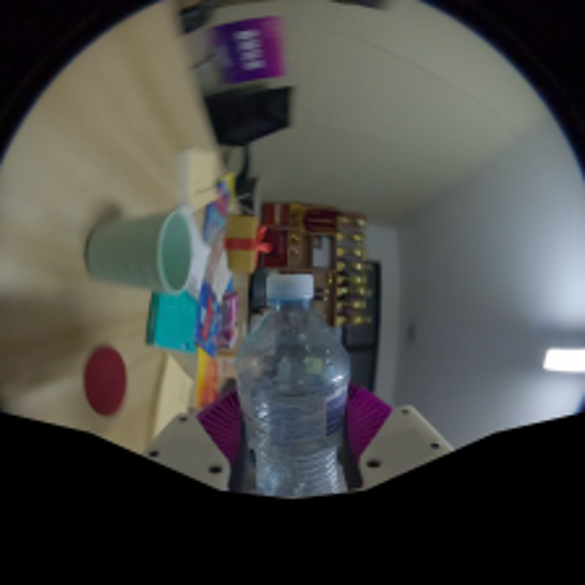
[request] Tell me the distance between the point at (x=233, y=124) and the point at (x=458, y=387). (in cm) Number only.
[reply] 339.3
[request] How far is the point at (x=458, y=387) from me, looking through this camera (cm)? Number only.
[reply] 201.2
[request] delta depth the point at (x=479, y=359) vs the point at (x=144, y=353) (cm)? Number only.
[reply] 146.5
